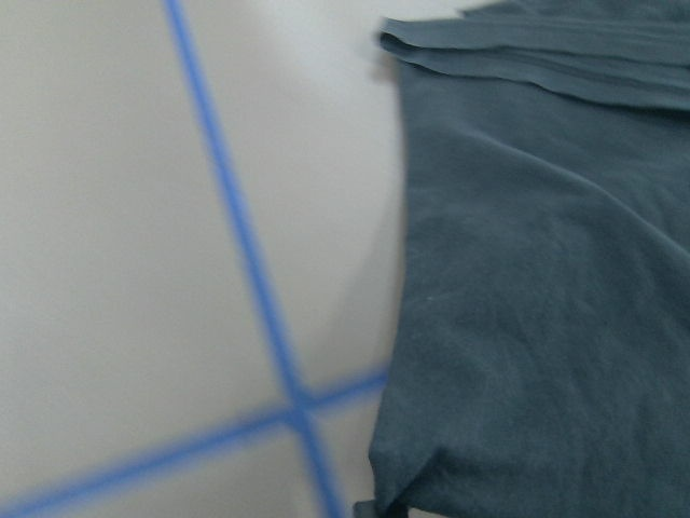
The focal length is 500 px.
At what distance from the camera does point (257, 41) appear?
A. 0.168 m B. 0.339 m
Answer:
B
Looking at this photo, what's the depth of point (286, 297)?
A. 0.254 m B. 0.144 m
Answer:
A
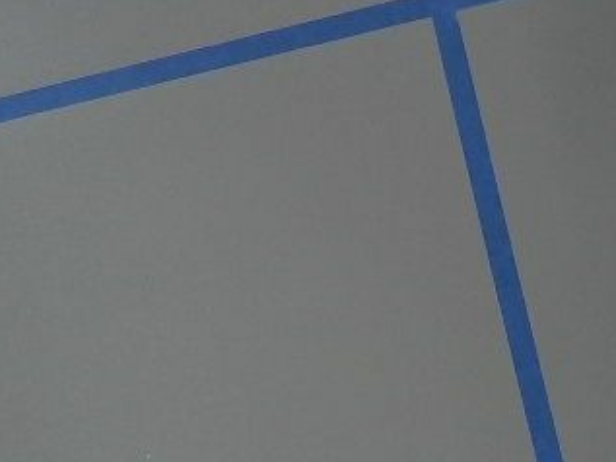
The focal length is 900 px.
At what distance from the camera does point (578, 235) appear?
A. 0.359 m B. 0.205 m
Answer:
A
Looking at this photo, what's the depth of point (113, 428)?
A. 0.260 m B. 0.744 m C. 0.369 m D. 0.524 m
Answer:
C
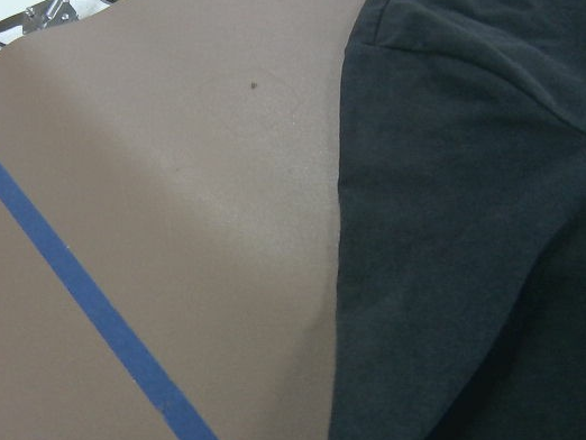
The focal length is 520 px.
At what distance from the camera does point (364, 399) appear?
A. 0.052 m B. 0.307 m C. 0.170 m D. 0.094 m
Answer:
C
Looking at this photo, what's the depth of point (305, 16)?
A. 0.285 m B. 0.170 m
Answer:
A
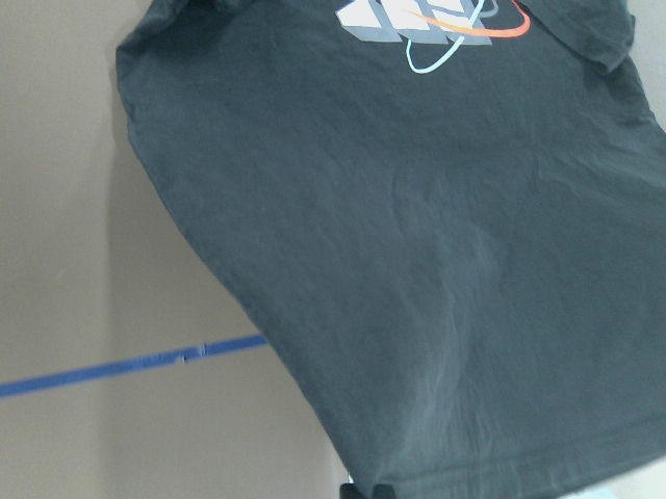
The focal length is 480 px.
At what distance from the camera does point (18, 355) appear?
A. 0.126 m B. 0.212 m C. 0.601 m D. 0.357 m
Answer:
D
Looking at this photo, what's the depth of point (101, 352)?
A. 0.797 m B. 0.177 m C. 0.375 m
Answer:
C
